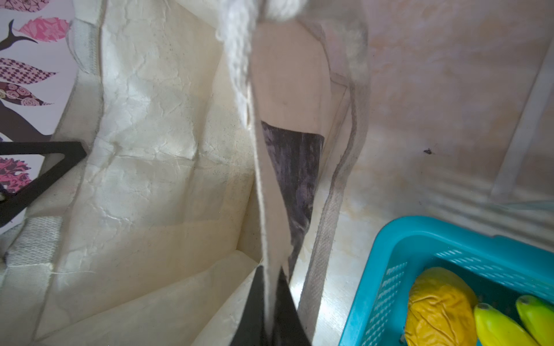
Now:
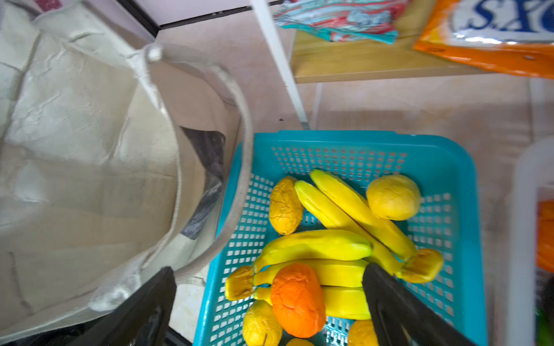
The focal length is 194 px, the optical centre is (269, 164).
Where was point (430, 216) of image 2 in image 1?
out of view
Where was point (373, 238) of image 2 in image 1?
out of view
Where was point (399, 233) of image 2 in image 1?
out of view
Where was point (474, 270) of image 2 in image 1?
out of view
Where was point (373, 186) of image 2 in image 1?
out of view
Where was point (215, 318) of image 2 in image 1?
out of view
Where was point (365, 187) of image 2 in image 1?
out of view
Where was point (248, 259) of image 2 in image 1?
out of view
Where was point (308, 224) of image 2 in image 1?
out of view
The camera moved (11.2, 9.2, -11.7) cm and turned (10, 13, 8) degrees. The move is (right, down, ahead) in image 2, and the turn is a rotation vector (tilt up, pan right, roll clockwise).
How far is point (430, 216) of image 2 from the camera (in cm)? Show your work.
In image 1: out of view, so can't triangulate
Estimated depth ≈ 21.3 cm
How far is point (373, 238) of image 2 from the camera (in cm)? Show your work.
In image 1: out of view, so can't triangulate
Estimated depth ≈ 25.2 cm
